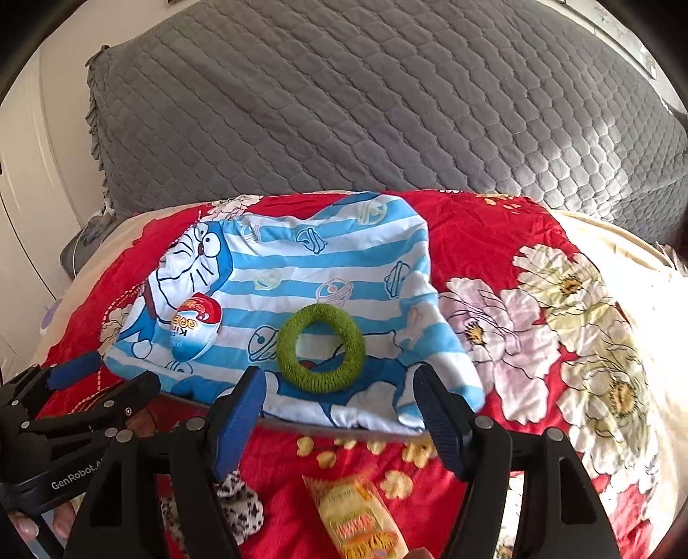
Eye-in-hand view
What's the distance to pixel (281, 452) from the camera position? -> 169 mm.
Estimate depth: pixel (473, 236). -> 298 mm.
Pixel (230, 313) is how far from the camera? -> 260 mm.
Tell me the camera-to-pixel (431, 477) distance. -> 142 mm.
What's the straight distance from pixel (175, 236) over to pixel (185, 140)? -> 261 mm.
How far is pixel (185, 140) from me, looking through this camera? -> 434 mm.
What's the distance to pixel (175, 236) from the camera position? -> 380 mm.
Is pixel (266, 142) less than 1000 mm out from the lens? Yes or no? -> Yes.
